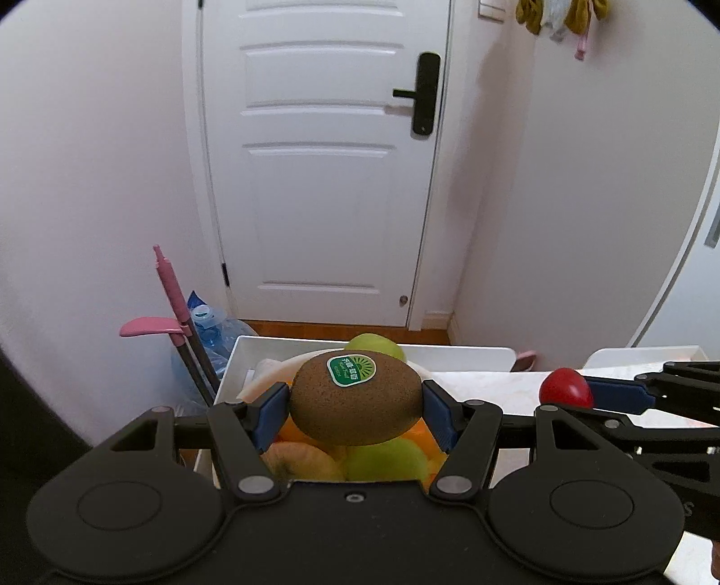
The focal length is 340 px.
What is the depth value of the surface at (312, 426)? 13.1 cm
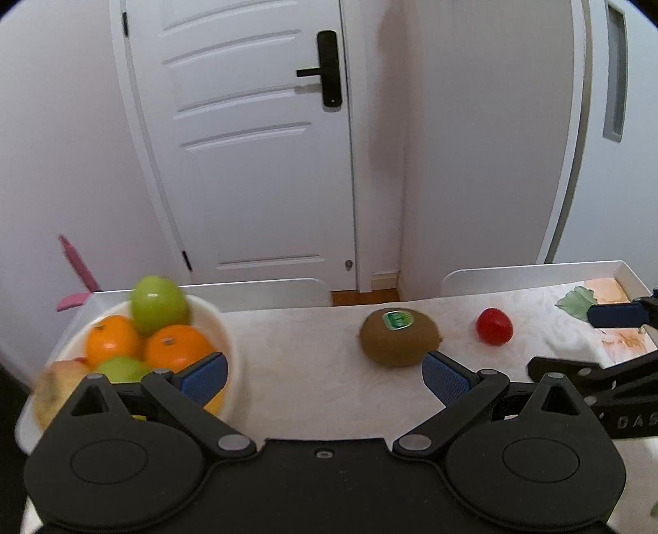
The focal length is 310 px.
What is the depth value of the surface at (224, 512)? 4.0 cm
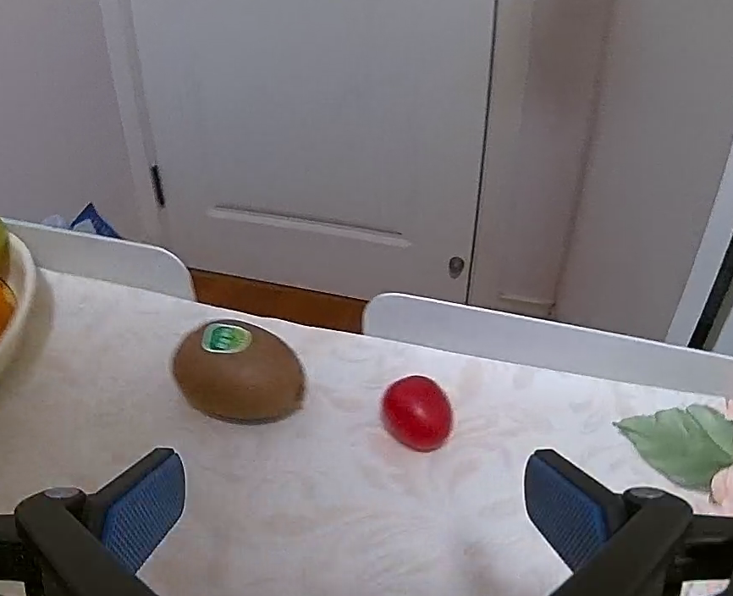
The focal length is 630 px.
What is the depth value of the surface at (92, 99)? 120.2 cm
